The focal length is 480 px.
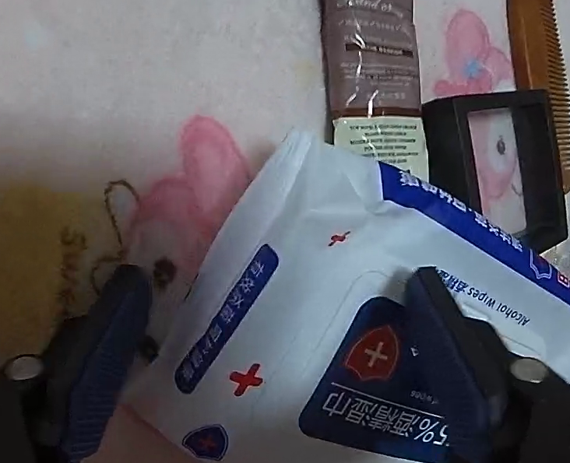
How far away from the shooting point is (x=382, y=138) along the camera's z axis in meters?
0.14

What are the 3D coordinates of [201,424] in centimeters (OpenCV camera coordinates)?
(-2.1, 5.0, 11.5)

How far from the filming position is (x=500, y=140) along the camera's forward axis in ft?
0.62

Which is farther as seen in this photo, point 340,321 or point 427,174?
point 427,174

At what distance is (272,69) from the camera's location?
0.422ft

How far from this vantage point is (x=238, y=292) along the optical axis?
114 millimetres

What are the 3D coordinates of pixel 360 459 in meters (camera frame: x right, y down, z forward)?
(0.020, 0.063, 0.120)

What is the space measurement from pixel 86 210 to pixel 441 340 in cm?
8.3

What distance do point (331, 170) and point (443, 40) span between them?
9.2 cm

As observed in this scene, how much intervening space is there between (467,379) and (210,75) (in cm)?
9.4

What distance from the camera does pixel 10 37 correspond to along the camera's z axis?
0.09m

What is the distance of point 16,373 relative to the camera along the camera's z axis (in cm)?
7.5

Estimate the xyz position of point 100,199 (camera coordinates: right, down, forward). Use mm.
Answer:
(-42, -6, 104)

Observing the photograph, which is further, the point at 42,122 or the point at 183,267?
the point at 183,267

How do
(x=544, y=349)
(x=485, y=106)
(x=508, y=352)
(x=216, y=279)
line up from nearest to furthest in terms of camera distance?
1. (x=508, y=352)
2. (x=216, y=279)
3. (x=544, y=349)
4. (x=485, y=106)

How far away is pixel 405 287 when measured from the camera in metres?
0.12

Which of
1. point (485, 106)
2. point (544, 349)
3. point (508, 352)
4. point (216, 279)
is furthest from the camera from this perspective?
point (485, 106)

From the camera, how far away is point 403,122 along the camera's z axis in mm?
143

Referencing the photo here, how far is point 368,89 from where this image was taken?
13.8 centimetres

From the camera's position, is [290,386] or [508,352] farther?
[290,386]

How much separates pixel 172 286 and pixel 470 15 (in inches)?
6.34

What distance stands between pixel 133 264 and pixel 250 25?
72 mm

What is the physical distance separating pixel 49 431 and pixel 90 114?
69 millimetres
